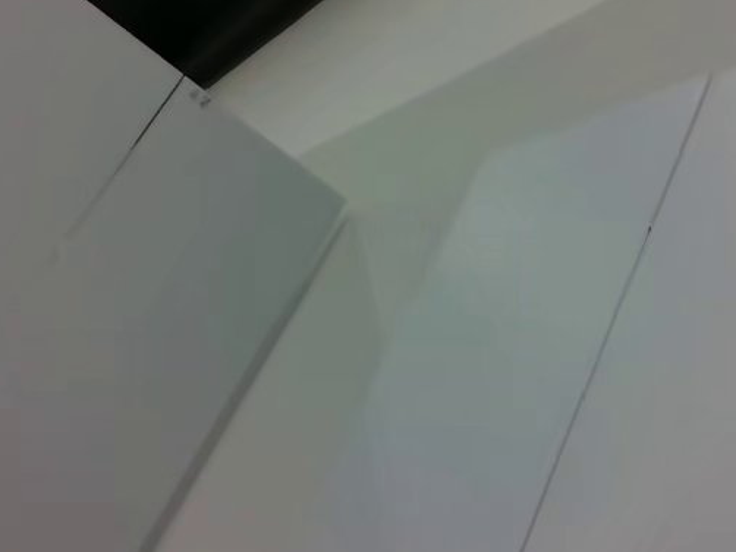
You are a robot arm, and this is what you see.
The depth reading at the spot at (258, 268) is 140 cm.
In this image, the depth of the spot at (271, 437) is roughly 120 cm.
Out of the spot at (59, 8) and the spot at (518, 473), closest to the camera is the spot at (518, 473).
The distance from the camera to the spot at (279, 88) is 219 cm.
